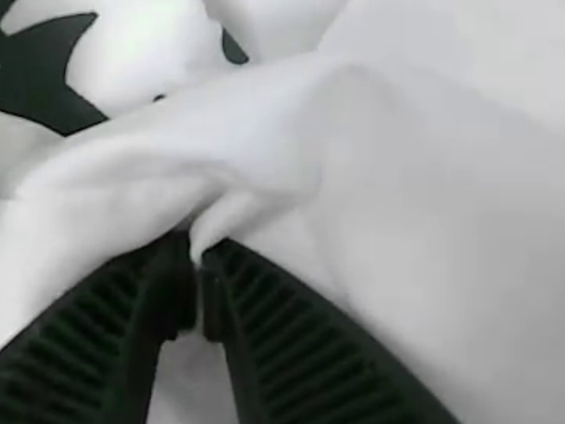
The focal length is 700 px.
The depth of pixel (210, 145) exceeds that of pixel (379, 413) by 28 mm.
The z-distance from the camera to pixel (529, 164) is 135 mm.
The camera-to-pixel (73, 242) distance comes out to 123 mm.
